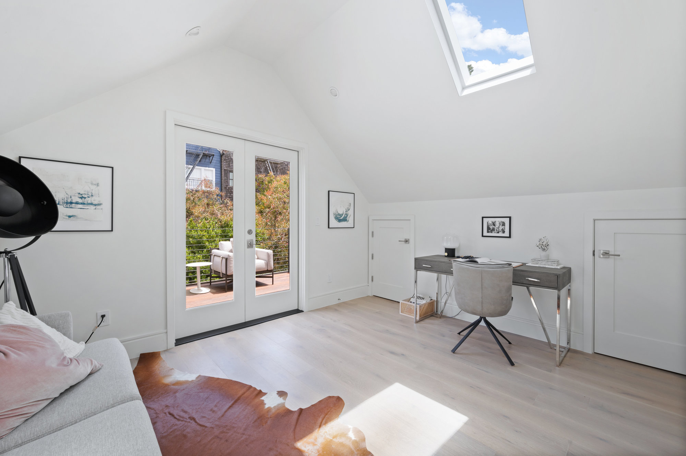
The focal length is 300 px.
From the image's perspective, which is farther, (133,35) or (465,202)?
(465,202)

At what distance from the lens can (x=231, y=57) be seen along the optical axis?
10.2ft

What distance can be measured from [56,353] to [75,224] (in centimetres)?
131

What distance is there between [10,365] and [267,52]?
321 cm

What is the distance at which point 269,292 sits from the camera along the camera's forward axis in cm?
351

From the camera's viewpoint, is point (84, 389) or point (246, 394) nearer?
point (84, 389)

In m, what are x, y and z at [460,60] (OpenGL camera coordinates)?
(0.95, 1.35, -2.42)

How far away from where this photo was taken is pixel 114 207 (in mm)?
2408

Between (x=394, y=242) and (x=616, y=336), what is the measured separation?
7.97 feet

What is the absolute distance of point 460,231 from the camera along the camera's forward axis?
11.6 ft

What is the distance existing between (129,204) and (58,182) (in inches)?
17.6

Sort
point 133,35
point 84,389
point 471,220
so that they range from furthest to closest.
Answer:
point 471,220 → point 133,35 → point 84,389

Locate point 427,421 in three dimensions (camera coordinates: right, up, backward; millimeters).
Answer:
(492, -1131, -1760)

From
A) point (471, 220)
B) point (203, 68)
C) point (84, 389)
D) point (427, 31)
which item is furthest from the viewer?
point (471, 220)

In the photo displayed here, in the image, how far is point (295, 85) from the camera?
138 inches

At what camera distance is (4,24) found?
1.07 m

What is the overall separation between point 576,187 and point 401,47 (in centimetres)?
196

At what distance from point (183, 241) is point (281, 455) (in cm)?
205

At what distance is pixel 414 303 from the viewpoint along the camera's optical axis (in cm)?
357

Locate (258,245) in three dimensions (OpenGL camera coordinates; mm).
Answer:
(-948, -201, -3389)

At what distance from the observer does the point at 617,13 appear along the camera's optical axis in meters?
1.70

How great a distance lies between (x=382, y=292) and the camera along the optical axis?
440 centimetres

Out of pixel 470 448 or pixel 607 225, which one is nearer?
pixel 470 448
